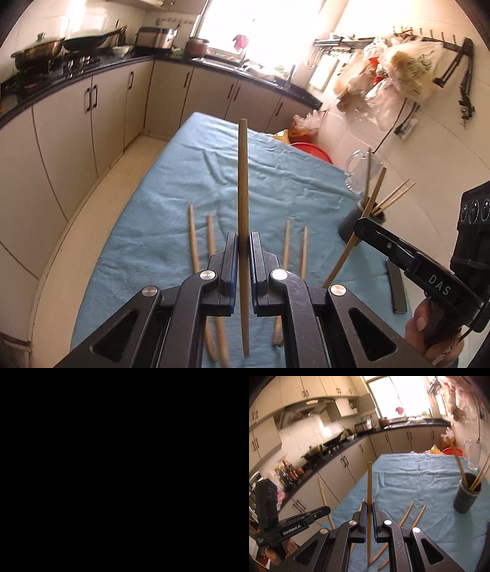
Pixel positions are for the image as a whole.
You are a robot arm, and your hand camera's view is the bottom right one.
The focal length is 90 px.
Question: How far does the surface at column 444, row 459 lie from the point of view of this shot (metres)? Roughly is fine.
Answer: It's roughly 0.37 metres from the lens.

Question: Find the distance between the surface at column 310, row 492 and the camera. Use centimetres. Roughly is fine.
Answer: I'd say 79 centimetres.

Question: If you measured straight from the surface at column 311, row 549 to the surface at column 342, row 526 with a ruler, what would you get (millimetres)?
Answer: Straight line: 36 millimetres.

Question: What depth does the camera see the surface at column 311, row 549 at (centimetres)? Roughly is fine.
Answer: Maybe 5 centimetres.

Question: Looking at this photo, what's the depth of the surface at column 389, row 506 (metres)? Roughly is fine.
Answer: Somewhere near 0.30 metres.

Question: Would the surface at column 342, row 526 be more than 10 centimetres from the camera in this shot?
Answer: no

